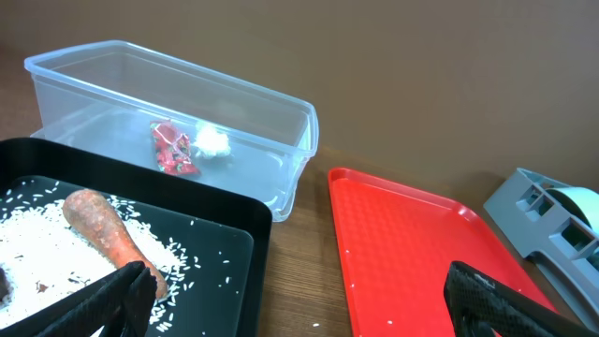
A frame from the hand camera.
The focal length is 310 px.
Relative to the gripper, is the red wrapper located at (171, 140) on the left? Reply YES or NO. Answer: YES
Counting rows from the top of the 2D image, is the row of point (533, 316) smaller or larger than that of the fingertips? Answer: Larger
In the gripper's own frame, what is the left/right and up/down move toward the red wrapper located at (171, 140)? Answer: 140 millimeters to the left; 45 millimeters down
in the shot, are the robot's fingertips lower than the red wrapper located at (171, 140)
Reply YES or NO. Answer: YES
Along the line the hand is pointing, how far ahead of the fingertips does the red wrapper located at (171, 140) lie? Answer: Approx. 240 millimeters
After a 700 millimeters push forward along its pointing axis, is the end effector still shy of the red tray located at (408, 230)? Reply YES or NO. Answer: NO
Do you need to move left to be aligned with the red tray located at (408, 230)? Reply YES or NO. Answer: NO
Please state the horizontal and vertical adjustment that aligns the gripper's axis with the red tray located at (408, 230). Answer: 163 millimeters to the right; 211 millimeters down
